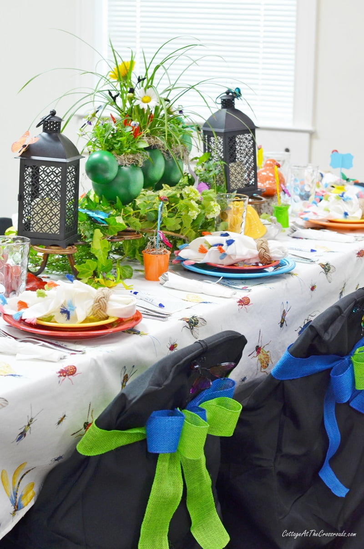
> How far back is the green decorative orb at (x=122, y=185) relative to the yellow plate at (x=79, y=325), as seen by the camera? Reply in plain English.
By about 0.43 metres.
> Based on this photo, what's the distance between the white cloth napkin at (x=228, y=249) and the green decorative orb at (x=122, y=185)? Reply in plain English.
Approximately 0.30 metres.
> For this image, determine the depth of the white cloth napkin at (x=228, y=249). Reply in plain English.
Approximately 2.30 metres.
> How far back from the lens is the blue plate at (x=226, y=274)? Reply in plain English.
About 2.28 metres.
